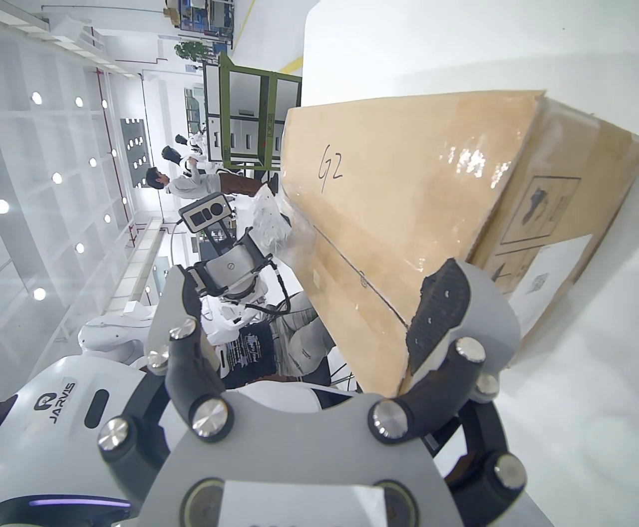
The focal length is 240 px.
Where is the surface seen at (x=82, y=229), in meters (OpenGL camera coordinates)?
(-4.439, 0.519, -4.422)

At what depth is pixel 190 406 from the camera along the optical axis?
2.42 inches

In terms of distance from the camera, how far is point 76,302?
4019mm

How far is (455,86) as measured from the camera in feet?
0.83

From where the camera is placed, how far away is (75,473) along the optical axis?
30.9 cm

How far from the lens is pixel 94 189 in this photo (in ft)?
15.81

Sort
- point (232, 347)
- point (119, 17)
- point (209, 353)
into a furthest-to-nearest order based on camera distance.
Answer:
point (119, 17) > point (232, 347) > point (209, 353)

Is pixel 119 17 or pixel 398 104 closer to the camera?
pixel 398 104

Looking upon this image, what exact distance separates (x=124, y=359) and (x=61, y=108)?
21.179 ft

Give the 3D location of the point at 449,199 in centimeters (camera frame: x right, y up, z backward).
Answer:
(6.6, 2.7, -11.1)

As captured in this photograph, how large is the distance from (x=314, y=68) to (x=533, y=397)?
2.487 feet

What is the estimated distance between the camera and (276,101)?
1.84 metres

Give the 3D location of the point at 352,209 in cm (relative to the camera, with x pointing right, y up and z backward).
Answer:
(3.3, 3.7, -19.1)

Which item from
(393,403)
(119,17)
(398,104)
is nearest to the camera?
(393,403)

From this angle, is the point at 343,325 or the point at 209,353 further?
the point at 343,325

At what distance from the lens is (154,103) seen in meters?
5.32

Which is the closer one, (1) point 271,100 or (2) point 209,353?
(2) point 209,353

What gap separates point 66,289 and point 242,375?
15.768 ft

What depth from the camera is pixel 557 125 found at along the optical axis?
8.0cm

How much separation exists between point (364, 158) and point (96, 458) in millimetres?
562

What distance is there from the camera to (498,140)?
89 millimetres

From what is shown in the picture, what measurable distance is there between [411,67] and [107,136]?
7350mm

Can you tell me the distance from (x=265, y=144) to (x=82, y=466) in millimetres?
2015
